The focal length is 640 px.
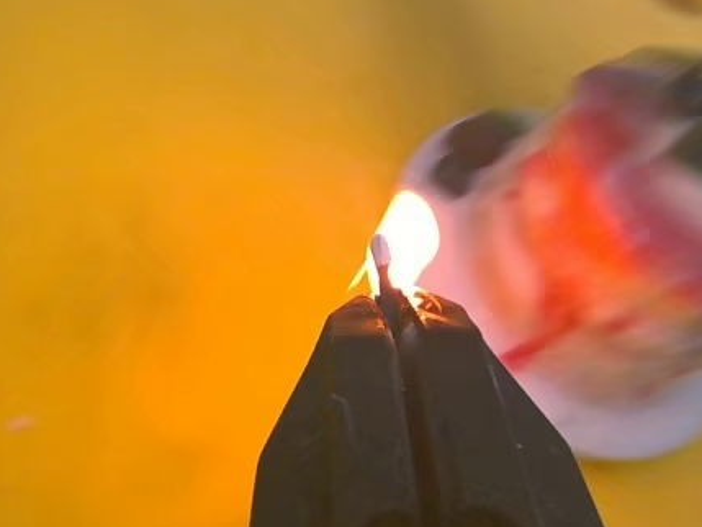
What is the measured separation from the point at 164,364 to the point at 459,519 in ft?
0.36

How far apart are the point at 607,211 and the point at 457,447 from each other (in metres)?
0.09

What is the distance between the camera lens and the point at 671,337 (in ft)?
0.50

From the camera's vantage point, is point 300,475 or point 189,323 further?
point 189,323

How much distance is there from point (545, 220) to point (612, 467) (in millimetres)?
80

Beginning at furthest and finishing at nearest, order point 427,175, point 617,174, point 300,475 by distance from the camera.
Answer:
point 427,175, point 617,174, point 300,475

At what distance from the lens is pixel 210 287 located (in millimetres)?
168

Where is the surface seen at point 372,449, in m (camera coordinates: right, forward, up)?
(0.002, 0.064, -0.018)

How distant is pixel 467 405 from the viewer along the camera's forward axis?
0.227ft

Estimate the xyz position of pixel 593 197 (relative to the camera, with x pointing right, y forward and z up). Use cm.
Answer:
(5.4, 14.3, 1.5)

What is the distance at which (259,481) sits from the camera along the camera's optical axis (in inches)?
2.53

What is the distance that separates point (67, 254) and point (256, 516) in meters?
0.12

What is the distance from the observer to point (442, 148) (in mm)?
208

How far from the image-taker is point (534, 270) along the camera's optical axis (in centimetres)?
16.3

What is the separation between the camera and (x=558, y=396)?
0.18 m

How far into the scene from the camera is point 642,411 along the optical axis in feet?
0.61

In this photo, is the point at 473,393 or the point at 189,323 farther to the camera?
the point at 189,323

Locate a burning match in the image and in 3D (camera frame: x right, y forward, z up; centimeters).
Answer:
(382, 264), at (0.5, 11.4, 0.0)
